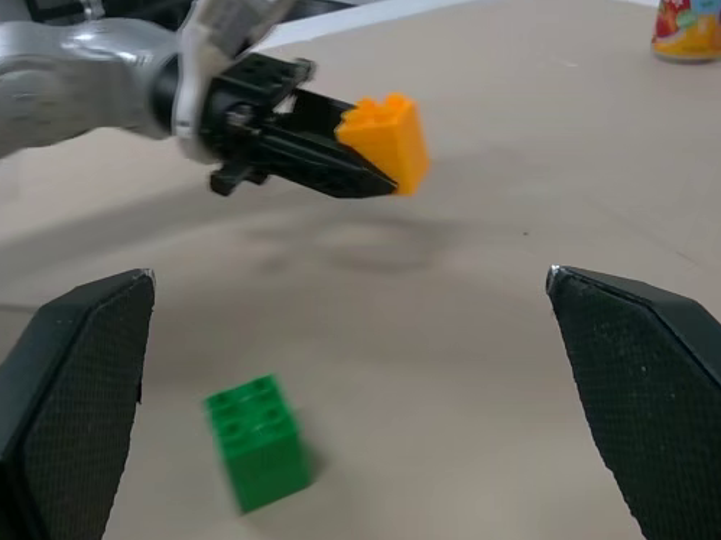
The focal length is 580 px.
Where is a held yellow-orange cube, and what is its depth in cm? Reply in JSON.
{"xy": [383, 142], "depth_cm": 26.1}
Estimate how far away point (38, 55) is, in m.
0.286
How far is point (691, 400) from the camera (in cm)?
6.6
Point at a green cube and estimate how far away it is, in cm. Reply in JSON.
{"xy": [259, 442], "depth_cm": 20.2}
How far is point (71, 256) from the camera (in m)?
0.387
